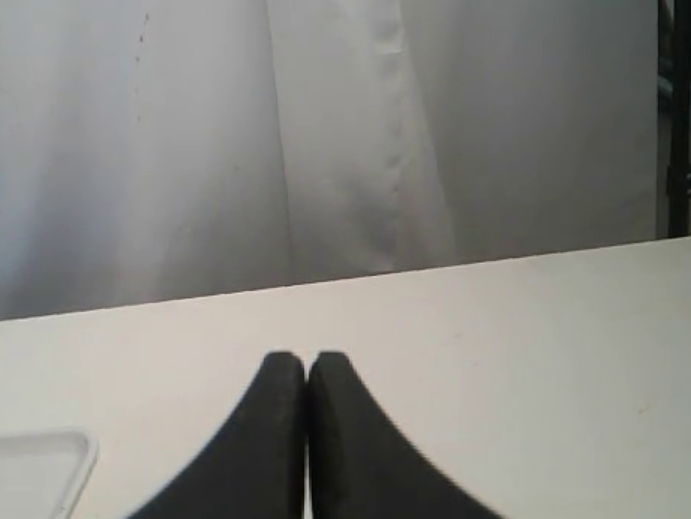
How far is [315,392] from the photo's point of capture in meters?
0.101

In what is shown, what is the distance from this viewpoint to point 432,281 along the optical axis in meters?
0.684

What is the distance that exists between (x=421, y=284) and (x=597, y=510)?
284 mm

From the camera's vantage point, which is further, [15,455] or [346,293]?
[346,293]

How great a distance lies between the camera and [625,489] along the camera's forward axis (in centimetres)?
44.4

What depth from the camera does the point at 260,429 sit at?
0.090 meters

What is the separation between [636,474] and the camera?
0.454 m

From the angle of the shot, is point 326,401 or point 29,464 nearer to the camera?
point 326,401

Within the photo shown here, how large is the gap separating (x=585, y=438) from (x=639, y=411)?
0.150ft

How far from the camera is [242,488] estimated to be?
0.076 meters

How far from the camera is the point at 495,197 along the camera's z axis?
85.9cm

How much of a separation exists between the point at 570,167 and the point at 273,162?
1.110 feet

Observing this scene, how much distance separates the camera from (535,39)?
796 mm

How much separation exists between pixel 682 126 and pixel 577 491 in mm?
613

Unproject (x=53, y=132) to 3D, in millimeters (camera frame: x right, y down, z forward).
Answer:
(-315, -136, 777)

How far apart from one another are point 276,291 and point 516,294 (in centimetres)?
21.7

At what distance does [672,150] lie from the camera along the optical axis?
925mm

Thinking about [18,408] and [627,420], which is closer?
[627,420]

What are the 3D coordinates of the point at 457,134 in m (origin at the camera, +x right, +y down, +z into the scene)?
(0.123, -0.138, 0.822)

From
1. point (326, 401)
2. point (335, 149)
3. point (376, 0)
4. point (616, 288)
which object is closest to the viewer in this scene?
point (326, 401)

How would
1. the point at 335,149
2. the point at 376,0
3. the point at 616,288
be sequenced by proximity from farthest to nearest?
the point at 335,149
the point at 376,0
the point at 616,288

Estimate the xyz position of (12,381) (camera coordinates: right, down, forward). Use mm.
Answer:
(-280, 103, 611)

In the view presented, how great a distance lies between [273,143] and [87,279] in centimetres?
27.2
